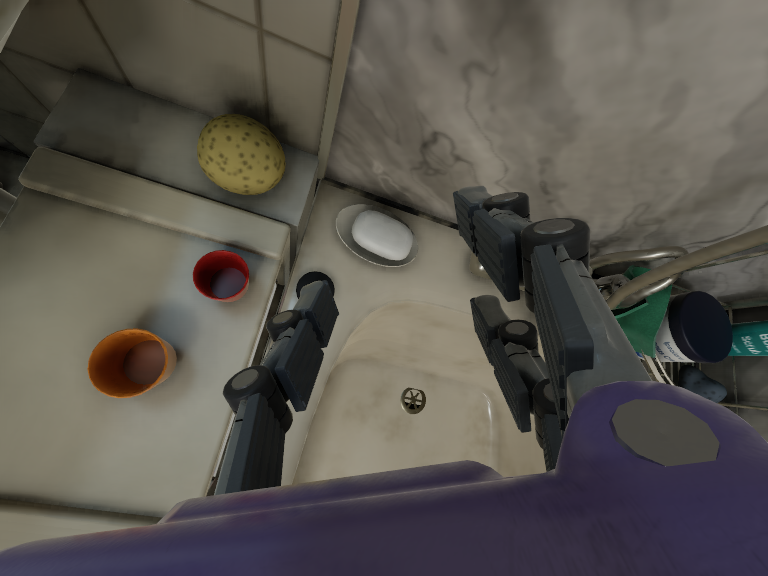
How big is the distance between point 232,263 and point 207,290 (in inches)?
1.40

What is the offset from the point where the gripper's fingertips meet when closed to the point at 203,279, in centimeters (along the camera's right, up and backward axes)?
(-18.1, 1.4, -17.2)

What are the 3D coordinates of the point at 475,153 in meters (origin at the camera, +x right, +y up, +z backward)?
(0.096, 0.141, -0.346)

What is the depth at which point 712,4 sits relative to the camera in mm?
190

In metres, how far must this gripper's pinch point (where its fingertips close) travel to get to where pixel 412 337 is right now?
0.490

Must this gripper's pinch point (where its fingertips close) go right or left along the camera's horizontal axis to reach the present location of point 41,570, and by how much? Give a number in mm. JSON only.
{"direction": "left", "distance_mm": 39}

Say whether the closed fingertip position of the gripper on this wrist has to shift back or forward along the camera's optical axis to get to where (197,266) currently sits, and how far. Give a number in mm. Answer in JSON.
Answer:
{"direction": "forward", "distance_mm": 155}

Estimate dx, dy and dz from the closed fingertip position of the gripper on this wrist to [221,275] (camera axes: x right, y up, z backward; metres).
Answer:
(-0.174, 0.019, -0.195)

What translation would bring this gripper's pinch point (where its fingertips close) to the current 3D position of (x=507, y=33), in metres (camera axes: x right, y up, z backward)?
(0.079, 0.182, -0.082)

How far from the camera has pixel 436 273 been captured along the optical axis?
470 mm

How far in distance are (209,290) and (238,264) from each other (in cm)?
3.8

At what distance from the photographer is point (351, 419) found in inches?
30.38

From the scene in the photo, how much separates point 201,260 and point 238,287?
5.0 centimetres

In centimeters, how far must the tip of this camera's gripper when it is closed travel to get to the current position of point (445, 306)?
34.2

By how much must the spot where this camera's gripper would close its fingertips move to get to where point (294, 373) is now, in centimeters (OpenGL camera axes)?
(-3.6, -2.3, 3.5)

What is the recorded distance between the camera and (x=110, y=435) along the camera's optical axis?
0.291m

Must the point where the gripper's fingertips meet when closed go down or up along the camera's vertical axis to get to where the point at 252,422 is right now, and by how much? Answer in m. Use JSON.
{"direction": "down", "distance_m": 0.030}

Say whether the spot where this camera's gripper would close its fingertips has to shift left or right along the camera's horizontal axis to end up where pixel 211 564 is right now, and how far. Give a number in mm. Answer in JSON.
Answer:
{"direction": "left", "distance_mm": 21}

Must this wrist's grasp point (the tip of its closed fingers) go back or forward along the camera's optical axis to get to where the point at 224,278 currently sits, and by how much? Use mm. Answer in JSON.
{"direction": "forward", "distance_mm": 195}

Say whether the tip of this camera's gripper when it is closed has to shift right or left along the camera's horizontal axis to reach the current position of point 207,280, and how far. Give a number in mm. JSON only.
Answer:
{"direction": "left", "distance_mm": 182}
